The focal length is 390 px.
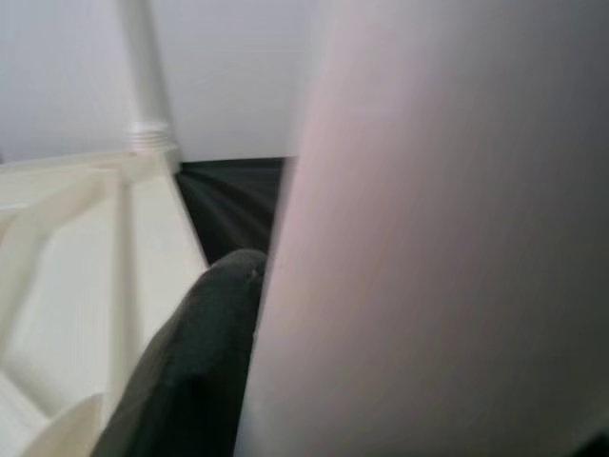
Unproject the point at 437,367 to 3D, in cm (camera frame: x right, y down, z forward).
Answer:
(1.9, 2.1, 5.4)

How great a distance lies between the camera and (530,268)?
0.049 m

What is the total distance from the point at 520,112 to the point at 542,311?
0.026 metres

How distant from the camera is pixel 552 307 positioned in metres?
0.050

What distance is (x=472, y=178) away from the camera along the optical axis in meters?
0.049

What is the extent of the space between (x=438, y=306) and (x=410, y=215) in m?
0.013

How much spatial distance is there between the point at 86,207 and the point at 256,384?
32.3 centimetres

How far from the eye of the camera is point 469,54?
53 mm

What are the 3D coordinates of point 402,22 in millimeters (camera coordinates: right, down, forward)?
(22, -44, 85)

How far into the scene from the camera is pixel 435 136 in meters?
0.052

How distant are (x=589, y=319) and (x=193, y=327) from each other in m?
0.057

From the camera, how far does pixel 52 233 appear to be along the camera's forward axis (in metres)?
0.284

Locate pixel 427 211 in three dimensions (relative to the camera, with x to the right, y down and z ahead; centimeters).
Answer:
(1.6, -0.1, 5.1)

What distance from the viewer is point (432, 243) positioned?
0.167ft

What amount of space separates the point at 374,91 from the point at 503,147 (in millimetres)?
41

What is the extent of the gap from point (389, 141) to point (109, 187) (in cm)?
35.7

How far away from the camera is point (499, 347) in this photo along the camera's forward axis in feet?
0.172

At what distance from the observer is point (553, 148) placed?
0.047 m
